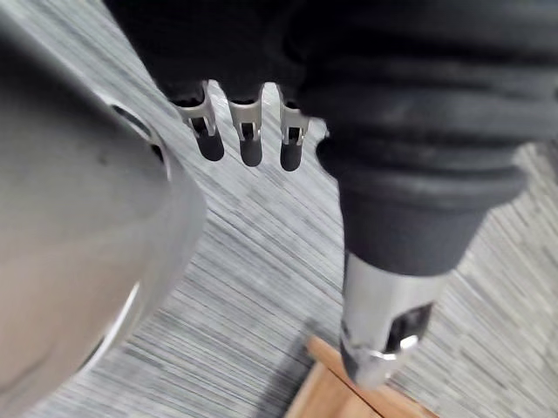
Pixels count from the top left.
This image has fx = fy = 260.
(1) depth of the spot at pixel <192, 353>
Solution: ~543 millimeters
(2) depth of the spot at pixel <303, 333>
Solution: ~647 millimeters
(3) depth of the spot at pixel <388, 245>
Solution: ~62 millimeters
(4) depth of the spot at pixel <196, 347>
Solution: ~546 millimeters
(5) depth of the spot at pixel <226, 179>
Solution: ~562 millimeters
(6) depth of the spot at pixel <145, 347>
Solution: ~508 millimeters
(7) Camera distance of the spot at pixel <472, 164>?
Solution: ~45 millimeters
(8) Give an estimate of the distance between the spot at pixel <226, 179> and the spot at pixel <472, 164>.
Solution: ~546 millimeters
